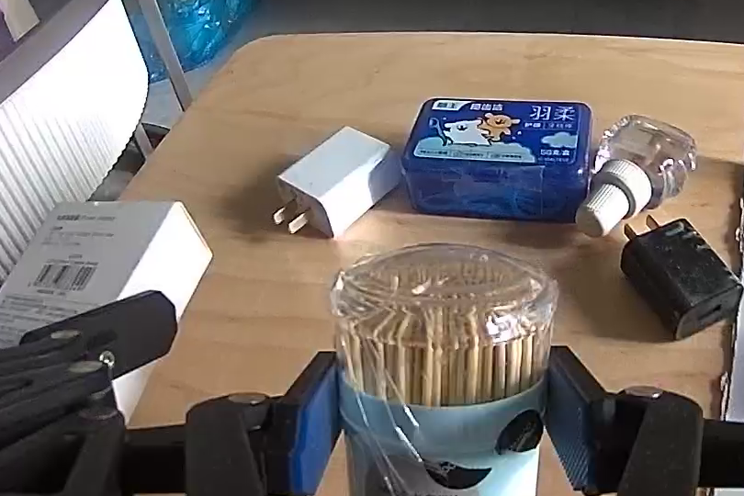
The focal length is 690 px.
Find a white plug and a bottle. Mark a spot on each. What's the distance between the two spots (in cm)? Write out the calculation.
White plug: at (349, 174), depth ≈ 33.4 cm
Bottle: at (645, 157), depth ≈ 30.9 cm
Gap across the image ≈ 13.9 cm
Depth gap = 33.4 - 30.9 = 2.5 cm
Distance = sqrt(gap across the image^2 + depth gap^2) = sqrt(13.9^2 + 2.5^2) = 14.1 cm
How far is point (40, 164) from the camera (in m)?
0.57
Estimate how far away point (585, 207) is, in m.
0.30
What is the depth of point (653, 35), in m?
1.16
